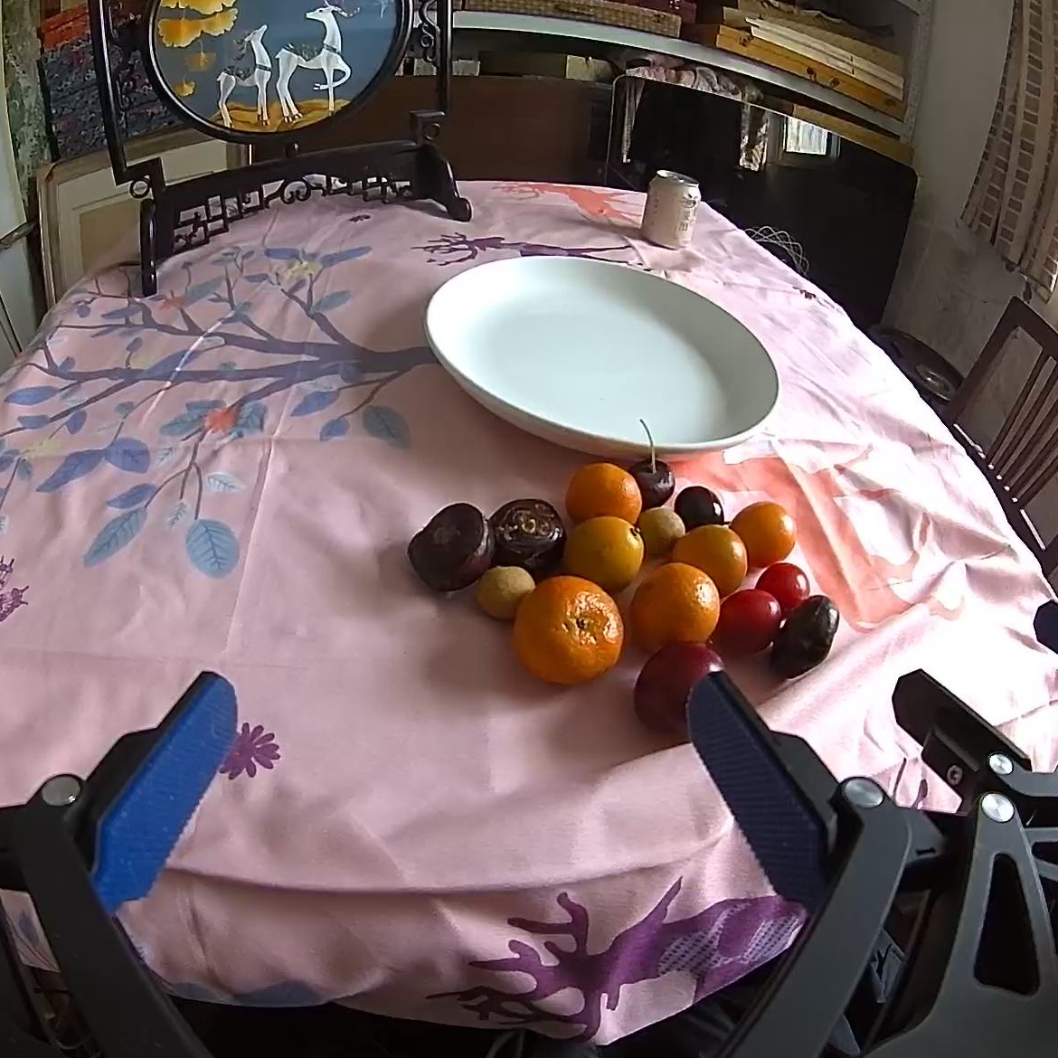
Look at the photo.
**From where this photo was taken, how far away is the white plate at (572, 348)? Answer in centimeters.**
39.1 cm

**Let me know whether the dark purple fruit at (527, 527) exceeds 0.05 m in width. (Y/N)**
N

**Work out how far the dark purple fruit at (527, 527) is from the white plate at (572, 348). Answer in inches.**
7.6 in

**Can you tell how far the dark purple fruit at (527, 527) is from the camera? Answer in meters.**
0.258 m

